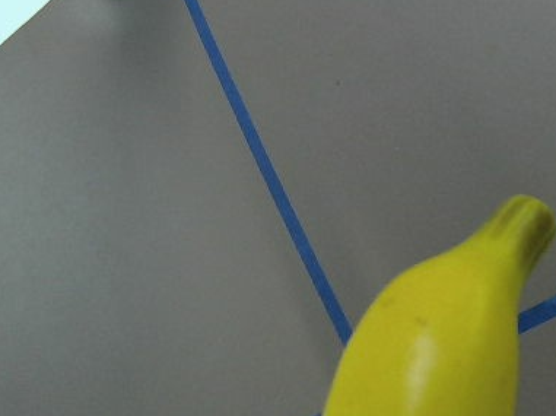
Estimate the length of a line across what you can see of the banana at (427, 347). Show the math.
Physical span ≈ 3.5 cm
Opposite edges: (353, 333), (517, 366)
Apparent span = √((517 - 353)² + (366 - 333)²) = 167 px
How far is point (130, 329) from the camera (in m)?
0.498
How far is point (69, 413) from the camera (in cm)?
51.4
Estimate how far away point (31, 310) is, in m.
0.543
